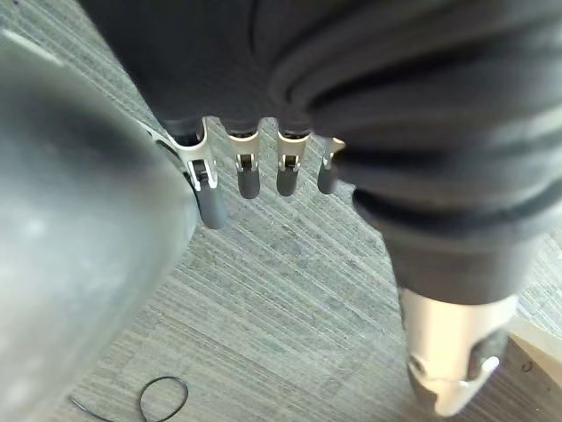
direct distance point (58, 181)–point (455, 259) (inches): 3.8
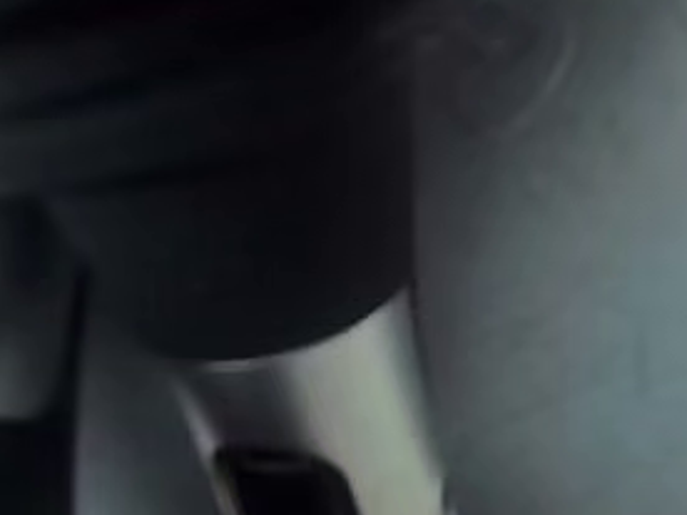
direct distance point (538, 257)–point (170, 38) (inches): 2.2
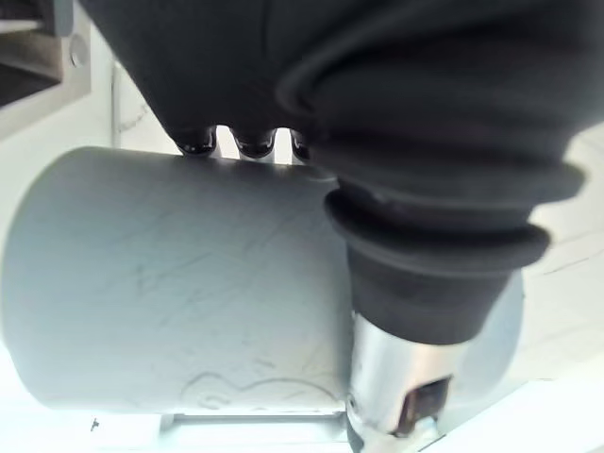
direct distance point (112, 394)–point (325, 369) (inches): 2.4
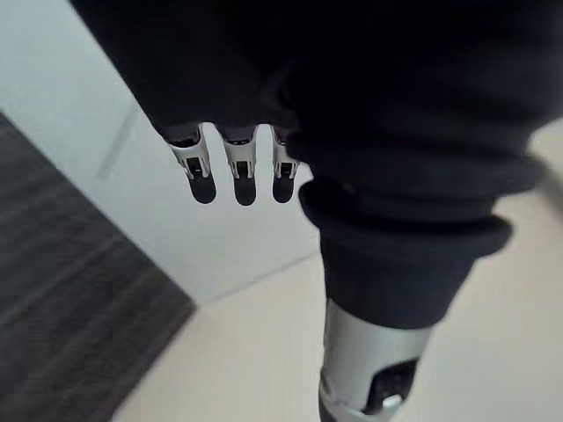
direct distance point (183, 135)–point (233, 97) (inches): 2.5
